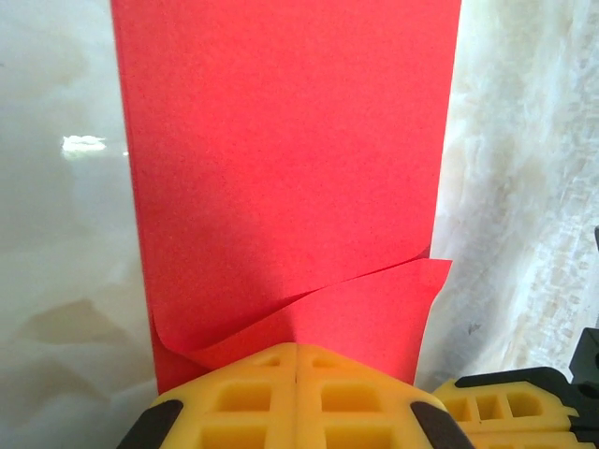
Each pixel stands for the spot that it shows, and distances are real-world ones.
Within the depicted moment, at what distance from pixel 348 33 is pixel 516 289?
194 mm

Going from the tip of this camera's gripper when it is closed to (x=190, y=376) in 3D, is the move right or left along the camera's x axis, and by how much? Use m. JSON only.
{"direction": "left", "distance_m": 0.022}

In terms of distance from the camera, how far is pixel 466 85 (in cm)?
12.5

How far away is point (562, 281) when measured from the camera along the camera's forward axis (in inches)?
11.65

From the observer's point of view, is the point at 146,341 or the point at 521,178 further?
the point at 521,178

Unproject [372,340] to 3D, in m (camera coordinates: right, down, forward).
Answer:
(0.026, 0.037, 0.121)

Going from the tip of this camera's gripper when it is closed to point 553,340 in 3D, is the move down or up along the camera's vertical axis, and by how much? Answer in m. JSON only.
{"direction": "down", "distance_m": 0.067}

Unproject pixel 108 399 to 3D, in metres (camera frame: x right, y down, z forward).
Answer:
(-0.033, 0.031, 0.066)

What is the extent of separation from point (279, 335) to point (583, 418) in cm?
9.8

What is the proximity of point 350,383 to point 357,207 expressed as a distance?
0.153 ft

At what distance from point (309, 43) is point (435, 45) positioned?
0.05 m

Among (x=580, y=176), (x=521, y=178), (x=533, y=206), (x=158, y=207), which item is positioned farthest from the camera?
(x=580, y=176)

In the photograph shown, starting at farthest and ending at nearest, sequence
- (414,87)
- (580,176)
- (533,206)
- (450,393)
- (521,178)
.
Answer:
(580,176), (533,206), (521,178), (450,393), (414,87)

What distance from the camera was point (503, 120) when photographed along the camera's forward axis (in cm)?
15.0

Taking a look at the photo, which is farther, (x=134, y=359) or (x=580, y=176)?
(x=580, y=176)

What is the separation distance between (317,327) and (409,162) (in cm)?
5.6

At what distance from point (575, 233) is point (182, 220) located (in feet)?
1.08

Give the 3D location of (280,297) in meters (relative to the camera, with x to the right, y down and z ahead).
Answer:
(-0.003, 0.017, 0.089)

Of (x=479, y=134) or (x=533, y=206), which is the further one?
(x=533, y=206)

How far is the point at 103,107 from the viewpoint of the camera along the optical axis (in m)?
0.06

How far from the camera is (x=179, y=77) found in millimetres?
61

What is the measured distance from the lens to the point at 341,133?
90mm

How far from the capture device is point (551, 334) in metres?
0.31

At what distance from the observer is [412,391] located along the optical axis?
2.66 inches

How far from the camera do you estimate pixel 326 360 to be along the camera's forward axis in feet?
0.27

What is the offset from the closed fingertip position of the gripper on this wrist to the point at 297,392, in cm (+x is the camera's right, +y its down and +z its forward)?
(0.0, -0.4, -2.6)

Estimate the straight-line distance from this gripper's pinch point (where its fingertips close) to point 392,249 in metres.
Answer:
0.05
